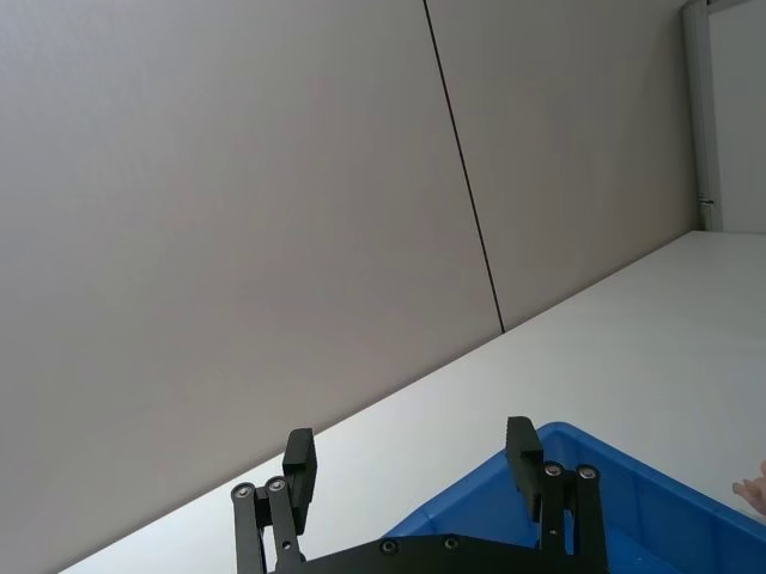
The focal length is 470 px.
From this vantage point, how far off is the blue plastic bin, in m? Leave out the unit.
0.289
